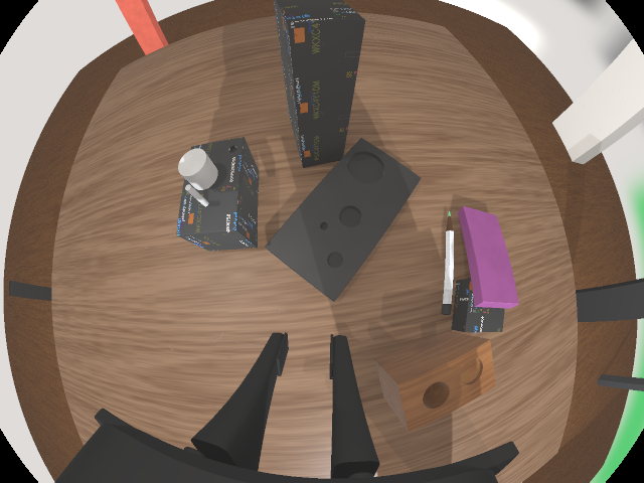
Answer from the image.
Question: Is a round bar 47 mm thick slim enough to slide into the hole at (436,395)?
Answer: no

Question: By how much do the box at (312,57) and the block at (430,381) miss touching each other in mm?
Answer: 204

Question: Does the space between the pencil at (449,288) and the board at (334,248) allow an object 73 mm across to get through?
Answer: no

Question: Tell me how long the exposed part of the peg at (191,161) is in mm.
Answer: 24

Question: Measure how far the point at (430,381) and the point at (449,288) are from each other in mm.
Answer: 104

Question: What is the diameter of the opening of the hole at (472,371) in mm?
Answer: 22

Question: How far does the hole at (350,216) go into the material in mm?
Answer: 7

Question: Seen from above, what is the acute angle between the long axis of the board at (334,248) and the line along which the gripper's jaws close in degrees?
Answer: 54

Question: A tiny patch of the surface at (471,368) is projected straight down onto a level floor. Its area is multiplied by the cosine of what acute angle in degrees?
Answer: 1

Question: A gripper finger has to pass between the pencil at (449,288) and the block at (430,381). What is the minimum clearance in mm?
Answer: 17

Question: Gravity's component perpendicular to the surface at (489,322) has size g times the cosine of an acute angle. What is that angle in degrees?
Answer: 0

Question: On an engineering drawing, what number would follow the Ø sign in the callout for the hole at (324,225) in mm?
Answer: 7

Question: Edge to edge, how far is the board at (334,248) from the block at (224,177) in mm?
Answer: 11

